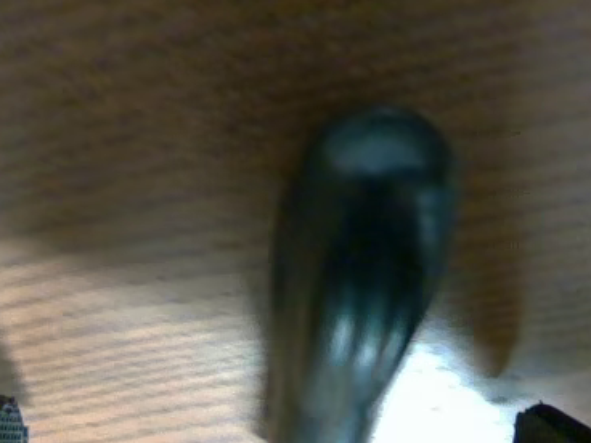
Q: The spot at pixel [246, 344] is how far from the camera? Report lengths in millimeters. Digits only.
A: 93
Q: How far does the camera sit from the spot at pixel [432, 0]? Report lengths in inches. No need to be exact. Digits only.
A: 3
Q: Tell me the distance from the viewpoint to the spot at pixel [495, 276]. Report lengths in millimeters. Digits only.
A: 88
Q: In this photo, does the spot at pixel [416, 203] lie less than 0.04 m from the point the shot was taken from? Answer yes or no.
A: no
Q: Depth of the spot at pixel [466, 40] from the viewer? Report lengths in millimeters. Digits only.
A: 70
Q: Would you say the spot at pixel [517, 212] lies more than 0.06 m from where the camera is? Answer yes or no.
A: yes
